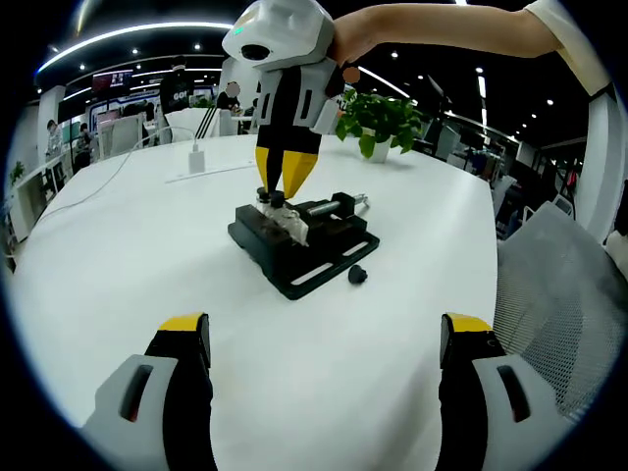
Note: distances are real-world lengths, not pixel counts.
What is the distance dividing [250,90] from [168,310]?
579.3cm

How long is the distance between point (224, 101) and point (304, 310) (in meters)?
4.02

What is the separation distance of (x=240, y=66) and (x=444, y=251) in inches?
246.59

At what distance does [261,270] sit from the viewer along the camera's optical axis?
0.20 metres

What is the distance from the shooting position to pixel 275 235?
18.5cm

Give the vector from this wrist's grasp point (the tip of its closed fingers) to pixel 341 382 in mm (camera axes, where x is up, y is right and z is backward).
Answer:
(-49, 11, -2)

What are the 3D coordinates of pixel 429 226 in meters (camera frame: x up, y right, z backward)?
(0.007, 0.206, -0.362)

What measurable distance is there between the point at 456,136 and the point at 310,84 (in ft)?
17.29

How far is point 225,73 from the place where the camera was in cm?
416.8

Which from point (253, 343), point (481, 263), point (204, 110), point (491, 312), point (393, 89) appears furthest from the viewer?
point (393, 89)

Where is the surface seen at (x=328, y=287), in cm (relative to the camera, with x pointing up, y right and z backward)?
(-5.7, 0.6, -19.7)

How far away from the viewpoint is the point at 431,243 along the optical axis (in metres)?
0.30

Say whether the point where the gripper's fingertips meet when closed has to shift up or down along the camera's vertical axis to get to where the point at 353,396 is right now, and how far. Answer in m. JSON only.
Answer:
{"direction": "down", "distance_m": 0.056}

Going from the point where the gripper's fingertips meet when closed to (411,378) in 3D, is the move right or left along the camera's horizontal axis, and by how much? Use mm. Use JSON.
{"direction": "right", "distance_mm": 66}

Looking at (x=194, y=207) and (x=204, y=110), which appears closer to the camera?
(x=194, y=207)

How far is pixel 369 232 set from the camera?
30.5 centimetres

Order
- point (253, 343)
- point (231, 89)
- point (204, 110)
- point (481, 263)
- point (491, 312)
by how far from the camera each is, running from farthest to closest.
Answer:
point (231, 89) → point (204, 110) → point (481, 263) → point (491, 312) → point (253, 343)

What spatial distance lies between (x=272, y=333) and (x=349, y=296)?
8.2cm

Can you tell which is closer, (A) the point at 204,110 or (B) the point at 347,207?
(B) the point at 347,207

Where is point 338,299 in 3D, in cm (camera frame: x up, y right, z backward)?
(-6.5, 1.5, -18.6)

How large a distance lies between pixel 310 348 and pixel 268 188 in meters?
0.15

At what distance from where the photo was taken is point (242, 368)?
114 mm

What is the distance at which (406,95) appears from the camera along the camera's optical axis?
4526 mm

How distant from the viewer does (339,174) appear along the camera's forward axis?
553 millimetres

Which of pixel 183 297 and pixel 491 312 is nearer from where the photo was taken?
pixel 183 297

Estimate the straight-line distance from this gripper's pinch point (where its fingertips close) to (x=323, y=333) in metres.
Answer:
0.04

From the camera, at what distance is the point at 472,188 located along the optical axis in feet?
2.81
